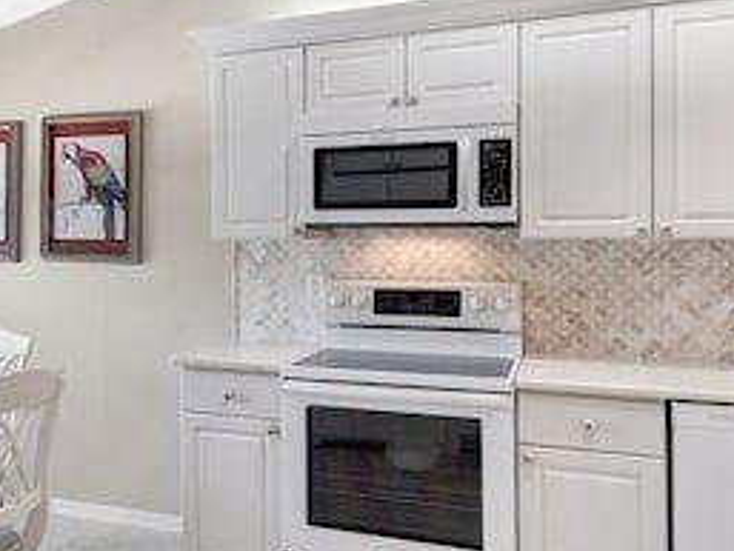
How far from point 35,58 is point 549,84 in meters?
2.43

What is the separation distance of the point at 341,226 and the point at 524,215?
0.64 m

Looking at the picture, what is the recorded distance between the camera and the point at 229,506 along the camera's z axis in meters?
3.37

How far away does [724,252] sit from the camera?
3.47m

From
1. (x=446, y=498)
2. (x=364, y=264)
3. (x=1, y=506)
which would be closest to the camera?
(x=1, y=506)

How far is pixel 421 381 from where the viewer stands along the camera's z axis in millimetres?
3103

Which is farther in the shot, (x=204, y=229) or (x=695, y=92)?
(x=204, y=229)

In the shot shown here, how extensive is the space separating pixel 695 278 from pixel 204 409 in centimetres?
181

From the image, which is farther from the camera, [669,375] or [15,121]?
[15,121]

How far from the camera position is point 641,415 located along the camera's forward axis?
300 centimetres

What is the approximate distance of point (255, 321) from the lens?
390 centimetres

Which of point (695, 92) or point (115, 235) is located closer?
point (695, 92)

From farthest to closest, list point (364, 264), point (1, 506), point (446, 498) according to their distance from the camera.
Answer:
point (364, 264) > point (446, 498) > point (1, 506)

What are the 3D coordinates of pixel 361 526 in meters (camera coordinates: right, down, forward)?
(-0.04, 0.86, 3.18)

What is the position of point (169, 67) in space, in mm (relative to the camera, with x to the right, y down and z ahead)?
(-896, -950, 3995)

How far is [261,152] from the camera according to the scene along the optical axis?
3551mm

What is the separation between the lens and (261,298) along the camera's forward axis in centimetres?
389

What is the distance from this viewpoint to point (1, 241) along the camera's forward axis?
4252mm

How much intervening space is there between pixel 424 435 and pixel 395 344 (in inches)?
22.9

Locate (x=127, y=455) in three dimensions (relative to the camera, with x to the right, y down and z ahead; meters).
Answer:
(-1.12, 0.84, 4.11)

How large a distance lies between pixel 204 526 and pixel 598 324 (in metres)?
1.65

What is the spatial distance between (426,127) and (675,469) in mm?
1367

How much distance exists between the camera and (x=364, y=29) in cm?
340
